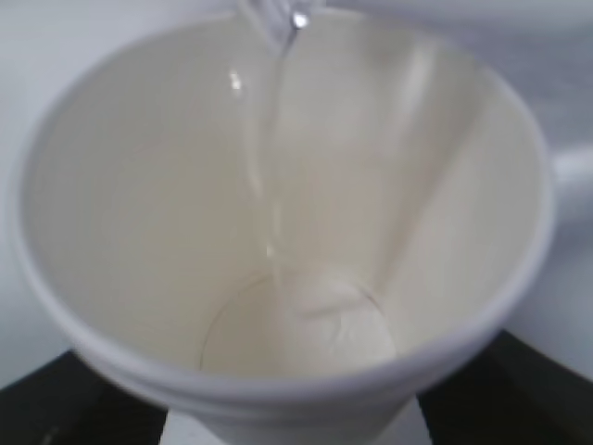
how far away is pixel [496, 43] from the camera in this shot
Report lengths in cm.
Maybe 25.9 cm.
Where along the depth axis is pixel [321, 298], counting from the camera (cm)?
Its depth is about 15.1 cm.
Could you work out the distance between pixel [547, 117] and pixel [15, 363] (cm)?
Best guess: 25.1 cm.
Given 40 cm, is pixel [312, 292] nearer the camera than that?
Yes
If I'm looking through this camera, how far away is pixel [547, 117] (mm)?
Estimated at 218 mm.
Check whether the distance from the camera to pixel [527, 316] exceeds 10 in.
No
